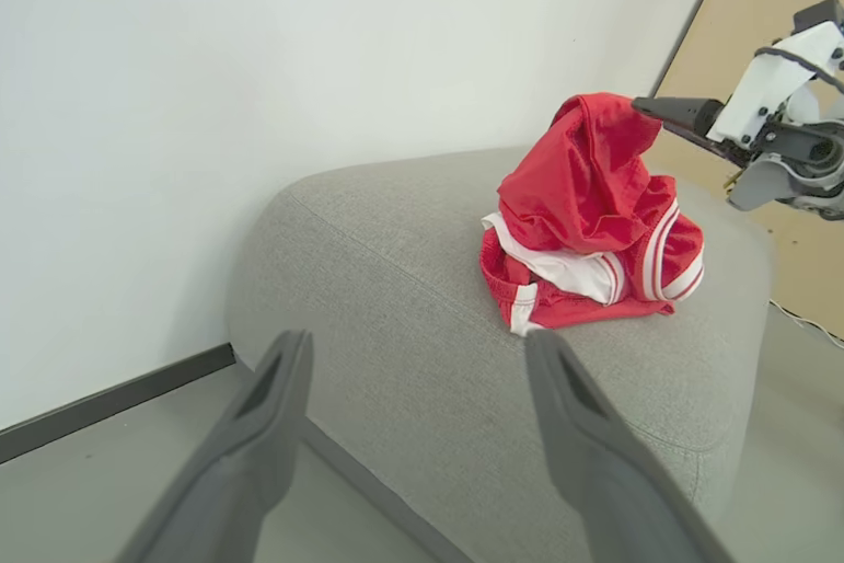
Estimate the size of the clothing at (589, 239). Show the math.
Physical span ≈ 19.4 cm
Endpoints: (569, 99), (601, 318)
Apparent span = √((601 − 569)² + (318 − 99)²) = 221 px
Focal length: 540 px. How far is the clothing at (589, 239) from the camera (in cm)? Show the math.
Depth = focal length × physical span / apparent span = 540 × 19.4 / 221 = 47.4 cm
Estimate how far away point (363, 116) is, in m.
0.707
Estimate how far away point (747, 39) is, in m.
1.455
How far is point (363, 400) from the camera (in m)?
0.527
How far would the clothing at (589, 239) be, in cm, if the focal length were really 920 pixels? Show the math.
Depth = focal length × physical span / apparent span = 920 × 19.4 / 221 = 80.8 cm
